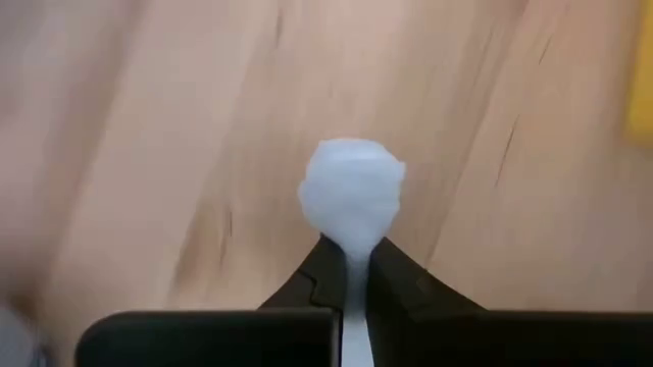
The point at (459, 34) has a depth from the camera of 5.1 inches.
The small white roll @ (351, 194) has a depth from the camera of 3.7 inches.
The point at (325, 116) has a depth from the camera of 5.0 inches.
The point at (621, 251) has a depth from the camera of 5.4 inches.
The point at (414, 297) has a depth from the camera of 2.5 inches.
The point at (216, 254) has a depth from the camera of 5.0 inches.
